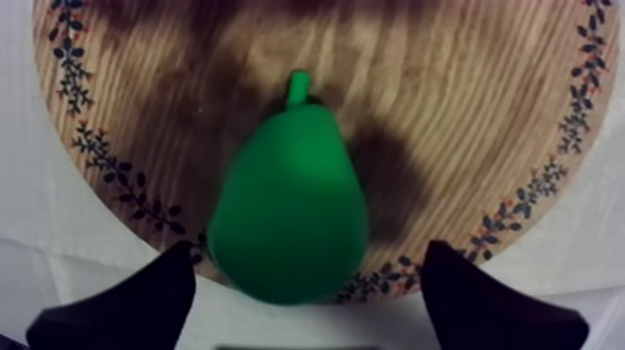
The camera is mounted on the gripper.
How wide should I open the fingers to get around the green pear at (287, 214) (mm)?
approximately 59 mm

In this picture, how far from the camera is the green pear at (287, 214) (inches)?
approximately 4.7 in

